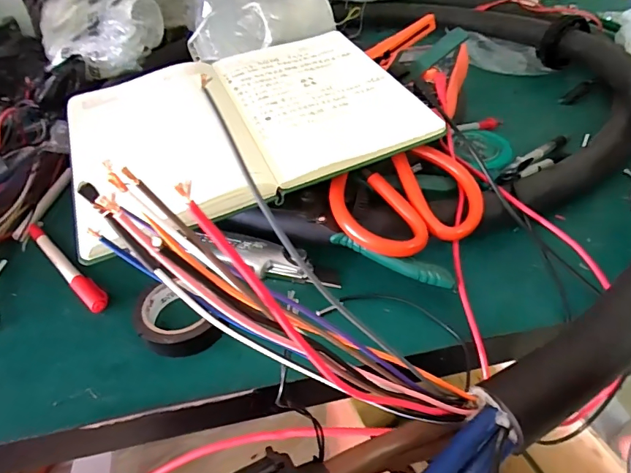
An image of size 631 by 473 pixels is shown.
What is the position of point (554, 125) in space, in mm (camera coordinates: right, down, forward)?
(262, -122, 504)

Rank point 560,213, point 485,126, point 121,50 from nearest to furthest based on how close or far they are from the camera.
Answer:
point 560,213 < point 485,126 < point 121,50

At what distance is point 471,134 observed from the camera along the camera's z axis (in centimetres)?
43.3

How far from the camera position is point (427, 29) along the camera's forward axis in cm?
60.3

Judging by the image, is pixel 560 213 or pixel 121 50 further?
pixel 121 50

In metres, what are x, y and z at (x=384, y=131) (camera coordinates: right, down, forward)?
(0.055, -0.085, 0.368)

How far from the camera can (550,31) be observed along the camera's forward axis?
558mm

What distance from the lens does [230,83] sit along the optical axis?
1.412 ft

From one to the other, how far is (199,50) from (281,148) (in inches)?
12.02

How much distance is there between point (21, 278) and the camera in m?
0.366

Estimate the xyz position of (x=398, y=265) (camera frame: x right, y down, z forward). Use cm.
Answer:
(5.9, 2.1, 32.7)

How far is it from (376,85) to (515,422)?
1.009 ft

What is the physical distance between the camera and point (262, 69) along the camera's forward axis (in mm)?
442

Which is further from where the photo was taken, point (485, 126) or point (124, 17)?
point (124, 17)

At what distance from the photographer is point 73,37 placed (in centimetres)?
57.0

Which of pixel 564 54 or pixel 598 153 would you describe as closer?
pixel 598 153

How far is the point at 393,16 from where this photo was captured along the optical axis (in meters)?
0.768

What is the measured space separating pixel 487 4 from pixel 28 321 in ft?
2.512

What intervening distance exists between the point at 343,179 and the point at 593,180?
22.2cm

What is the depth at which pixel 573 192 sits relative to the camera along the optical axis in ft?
1.281

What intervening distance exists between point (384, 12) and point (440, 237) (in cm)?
56.2

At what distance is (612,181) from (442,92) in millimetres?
169

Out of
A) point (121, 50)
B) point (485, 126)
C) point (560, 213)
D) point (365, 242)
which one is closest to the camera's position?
point (365, 242)
